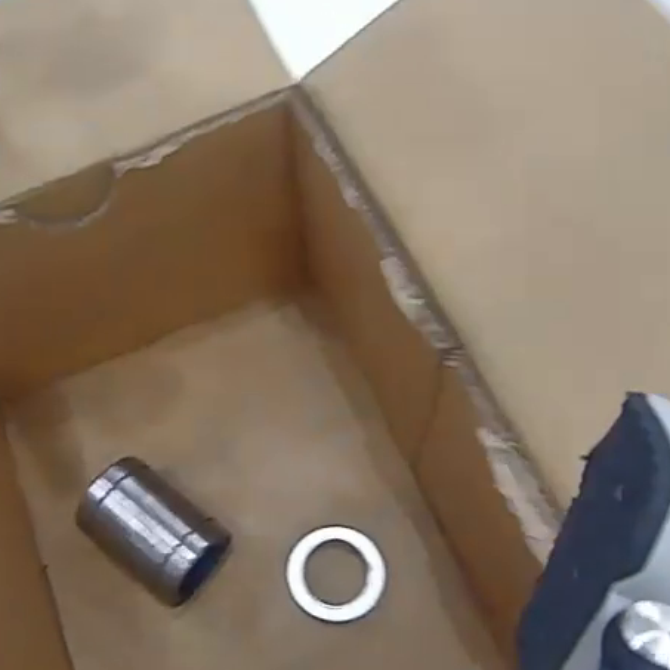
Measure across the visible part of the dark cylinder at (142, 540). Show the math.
True size ≈ 4.9 cm
Edges: (120, 568), (181, 492)
Size in the image = √((181 − 120)² + (568 − 492)²) = 97 px
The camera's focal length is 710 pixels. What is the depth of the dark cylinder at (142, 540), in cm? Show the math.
Distance = focal length × true size ÷ size in the image = 710 × 4.9 ÷ 97 = 35.9 cm
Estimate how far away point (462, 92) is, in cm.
26.7
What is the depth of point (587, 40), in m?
0.25
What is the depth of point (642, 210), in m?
0.23
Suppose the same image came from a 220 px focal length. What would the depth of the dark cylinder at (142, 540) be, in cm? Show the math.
Distance = focal length × true size ÷ size in the image = 220 × 4.9 ÷ 97 = 11.1 cm
